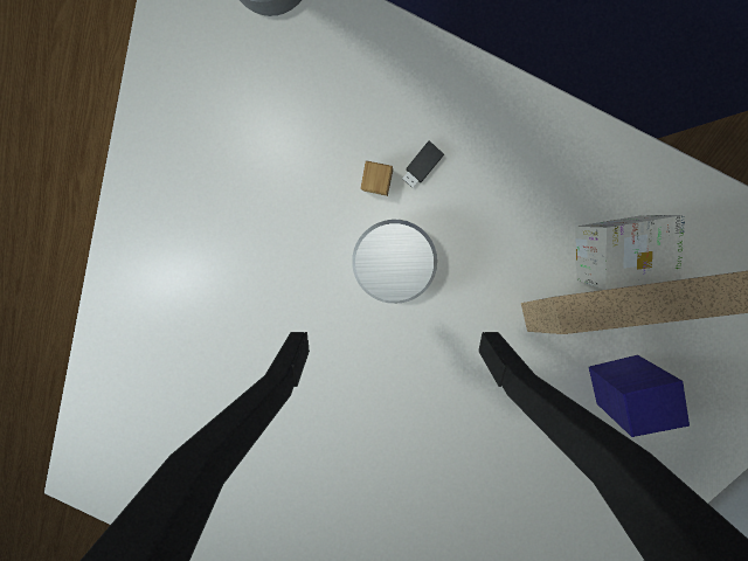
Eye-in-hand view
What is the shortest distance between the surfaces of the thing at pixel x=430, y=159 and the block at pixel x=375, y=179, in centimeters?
1.1
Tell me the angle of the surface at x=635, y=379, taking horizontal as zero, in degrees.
90
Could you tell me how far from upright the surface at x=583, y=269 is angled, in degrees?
0
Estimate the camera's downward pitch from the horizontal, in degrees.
76
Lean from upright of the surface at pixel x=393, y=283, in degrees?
90
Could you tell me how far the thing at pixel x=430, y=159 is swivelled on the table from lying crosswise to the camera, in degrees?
50
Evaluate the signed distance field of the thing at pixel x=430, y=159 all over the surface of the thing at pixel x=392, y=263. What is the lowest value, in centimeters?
3.3
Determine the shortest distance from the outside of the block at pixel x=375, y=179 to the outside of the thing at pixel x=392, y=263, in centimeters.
2.4
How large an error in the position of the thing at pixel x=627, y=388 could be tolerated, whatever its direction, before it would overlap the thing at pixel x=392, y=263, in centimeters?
20.8
